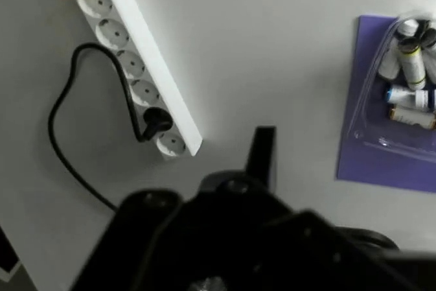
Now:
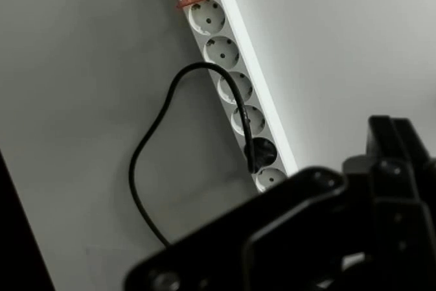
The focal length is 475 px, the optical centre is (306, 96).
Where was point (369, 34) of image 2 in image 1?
[252, 18]
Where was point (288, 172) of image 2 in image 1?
[185, 137]
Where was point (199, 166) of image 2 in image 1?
[110, 126]
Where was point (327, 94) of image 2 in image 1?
[218, 70]
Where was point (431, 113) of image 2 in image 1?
[311, 89]
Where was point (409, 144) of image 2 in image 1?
on the gripper
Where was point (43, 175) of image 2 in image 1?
out of view
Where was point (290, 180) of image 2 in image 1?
on the gripper
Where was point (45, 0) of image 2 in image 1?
out of view
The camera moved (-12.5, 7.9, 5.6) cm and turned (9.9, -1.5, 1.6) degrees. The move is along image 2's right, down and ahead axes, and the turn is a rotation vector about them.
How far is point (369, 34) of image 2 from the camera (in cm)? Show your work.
In image 1: (252, 18)
Lens distortion: small
With the camera's turn undone = (252, 18) rotated by (-9.9, 1.5, -1.6) degrees = (264, 102)
Disparity in x = 264 - 369 = -105 px
Pixels from centre = 264 - 306 = -42 px
Depth = (focal length * move right - pixels from centre * move ahead) / disparity = (475 * (-12.5) - (-42) * 5.6) / (-105) = (-5937.5 - (-235.2)) / (-105) = -5702.3 / (-105) = 54.3 cm
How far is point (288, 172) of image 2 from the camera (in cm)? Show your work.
In image 1: (185, 137)
Lens distortion: small
With the camera's turn undone = (185, 137) rotated by (-9.9, 1.5, -1.6) degrees = (197, 225)
Disparity in x = 197 - 288 = -91 px
Pixels from centre = 197 - 306 = -109 px
Depth = (focal length * move right - pixels from centre * move ahead) / disparity = (475 * (-12.5) - (-109) * 5.6) / (-91) = (-5937.5 - (-610.4)) / (-91) = -5327.1 / (-91) = 58.5 cm
